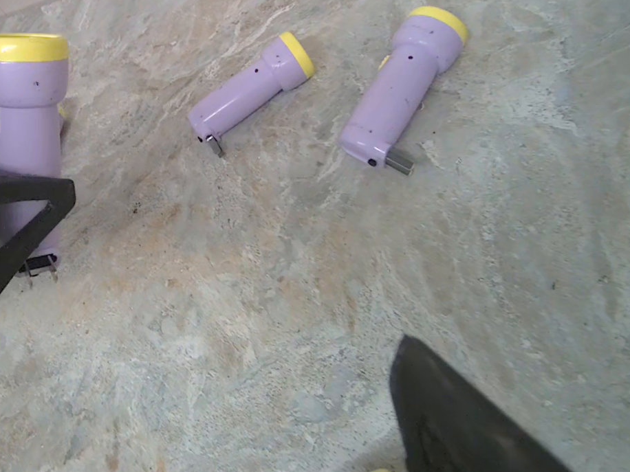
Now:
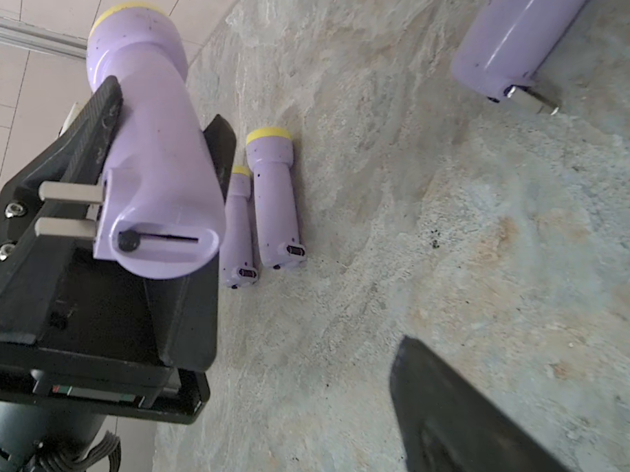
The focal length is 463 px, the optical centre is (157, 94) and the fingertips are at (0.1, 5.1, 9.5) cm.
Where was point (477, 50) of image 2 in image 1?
[204, 109]
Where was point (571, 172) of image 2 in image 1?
[216, 188]
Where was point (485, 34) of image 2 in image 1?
[211, 103]
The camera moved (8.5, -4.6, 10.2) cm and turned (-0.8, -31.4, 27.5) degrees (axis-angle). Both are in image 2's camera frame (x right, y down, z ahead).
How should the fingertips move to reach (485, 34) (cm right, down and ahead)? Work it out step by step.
In image 1: (211, 103)
Lens distortion: small, but non-square pixels can throw off triangulation
Estimated depth ≈ 24.8 cm
Right of the camera ≈ 17.7 cm
Down from the camera ≈ -3.0 cm
Offset = (right, down, depth) - fingertips = (17.7, -3.0, 24.8) - (0.1, 5.1, 9.5) = (17.6, -8.1, 15.3) cm
Between the fingers? no
